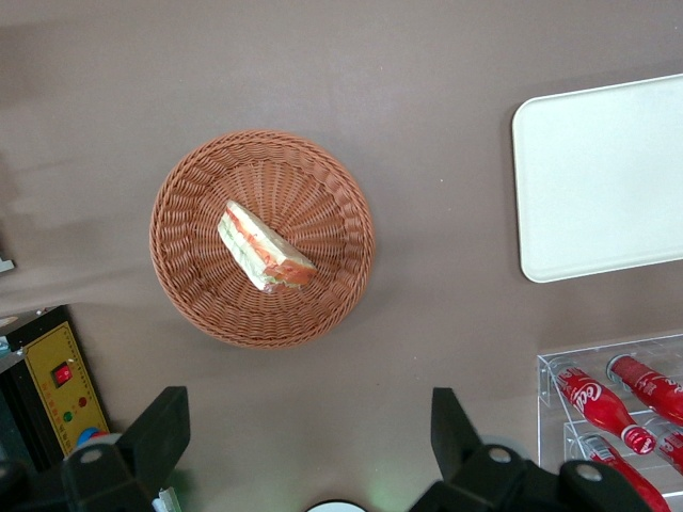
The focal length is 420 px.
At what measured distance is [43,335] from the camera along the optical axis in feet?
1.80

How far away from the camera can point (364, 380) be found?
2.163ft

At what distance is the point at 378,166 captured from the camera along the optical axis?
0.58 metres

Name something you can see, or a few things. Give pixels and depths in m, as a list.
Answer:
- sandwich [265, 249]: 0.491 m
- tray [603, 177]: 0.595 m
- basket [319, 203]: 0.576 m

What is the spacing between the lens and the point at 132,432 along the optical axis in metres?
0.12

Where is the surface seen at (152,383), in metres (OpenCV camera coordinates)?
(-0.302, 0.191, 0.646)

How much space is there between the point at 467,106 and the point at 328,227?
25.5cm

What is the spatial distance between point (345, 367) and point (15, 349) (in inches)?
17.06

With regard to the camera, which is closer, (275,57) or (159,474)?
(159,474)

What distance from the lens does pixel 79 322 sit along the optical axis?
24.33 inches

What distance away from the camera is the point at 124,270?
0.60 meters

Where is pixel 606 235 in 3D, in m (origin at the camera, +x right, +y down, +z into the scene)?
(0.392, -0.039, 0.615)

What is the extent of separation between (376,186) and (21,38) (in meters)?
0.49

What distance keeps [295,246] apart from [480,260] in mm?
277

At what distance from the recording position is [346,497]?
71.7 centimetres

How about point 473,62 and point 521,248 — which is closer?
point 473,62

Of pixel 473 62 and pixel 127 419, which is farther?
pixel 127 419

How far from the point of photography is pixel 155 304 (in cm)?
61.5
